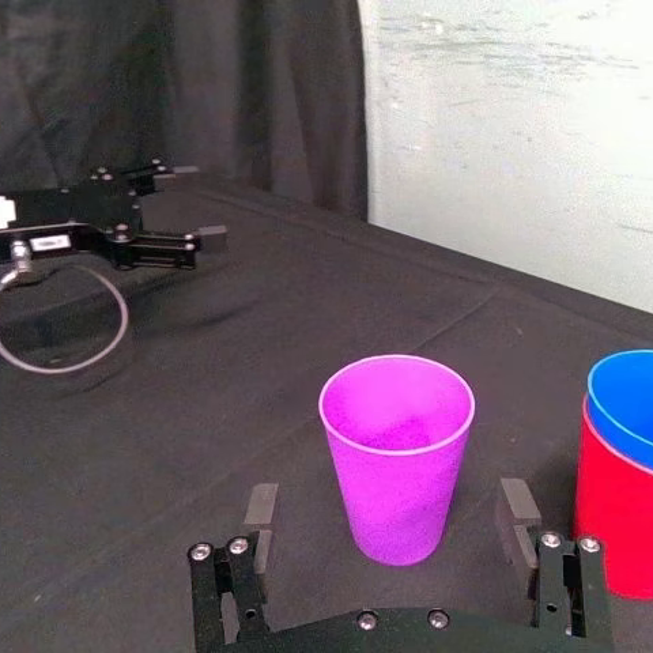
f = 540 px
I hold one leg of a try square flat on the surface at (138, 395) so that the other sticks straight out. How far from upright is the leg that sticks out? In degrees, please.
around 0°
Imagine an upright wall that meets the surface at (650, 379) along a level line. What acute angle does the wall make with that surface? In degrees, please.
around 3°
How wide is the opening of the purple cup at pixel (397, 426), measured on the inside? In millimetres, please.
around 60mm
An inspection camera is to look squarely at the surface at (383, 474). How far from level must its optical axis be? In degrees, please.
around 8°
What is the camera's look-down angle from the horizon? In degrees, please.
around 31°
